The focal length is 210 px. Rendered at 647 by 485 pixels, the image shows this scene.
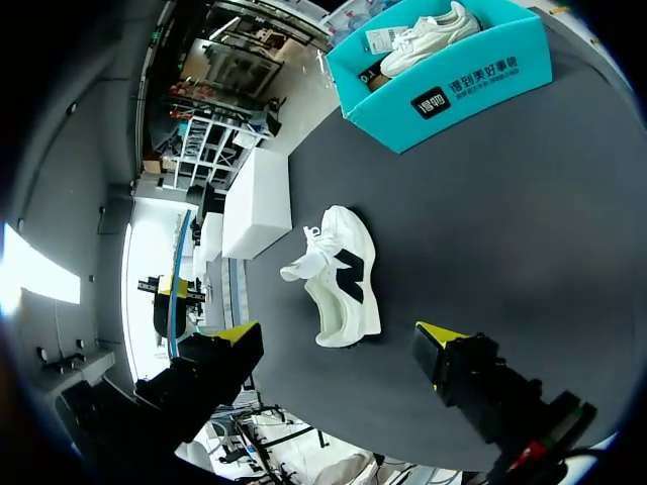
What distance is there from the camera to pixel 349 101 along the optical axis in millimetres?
315

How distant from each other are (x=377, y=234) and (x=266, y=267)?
525 millimetres

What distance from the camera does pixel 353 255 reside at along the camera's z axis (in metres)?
0.405

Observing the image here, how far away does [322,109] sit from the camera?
6.715 feet

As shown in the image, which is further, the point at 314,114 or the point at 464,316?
the point at 314,114

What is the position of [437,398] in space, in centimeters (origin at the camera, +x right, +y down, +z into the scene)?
(17.8, 27.1, 28.2)

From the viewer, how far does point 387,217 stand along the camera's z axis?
406mm

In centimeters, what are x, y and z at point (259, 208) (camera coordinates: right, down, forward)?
(-23.6, -11.9, 59.3)

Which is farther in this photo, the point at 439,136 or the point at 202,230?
the point at 202,230

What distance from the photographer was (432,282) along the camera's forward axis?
0.329m

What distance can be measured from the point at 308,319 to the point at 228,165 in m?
4.358

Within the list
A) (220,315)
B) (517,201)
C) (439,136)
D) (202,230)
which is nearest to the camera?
(517,201)

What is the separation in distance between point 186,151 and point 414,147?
4.080 meters

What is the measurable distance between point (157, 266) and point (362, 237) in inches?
186.19

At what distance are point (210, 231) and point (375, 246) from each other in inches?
58.19

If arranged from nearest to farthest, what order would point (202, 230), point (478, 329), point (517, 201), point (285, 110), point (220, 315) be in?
point (517, 201) → point (478, 329) → point (220, 315) → point (202, 230) → point (285, 110)

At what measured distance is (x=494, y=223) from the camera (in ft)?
0.841

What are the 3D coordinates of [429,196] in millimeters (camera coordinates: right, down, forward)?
(159, -92, 343)

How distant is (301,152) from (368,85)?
32.5cm

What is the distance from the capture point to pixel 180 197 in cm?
380.7

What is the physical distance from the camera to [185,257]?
131.53 inches

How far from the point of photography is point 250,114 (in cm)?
267.7

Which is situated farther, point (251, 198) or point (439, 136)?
point (251, 198)
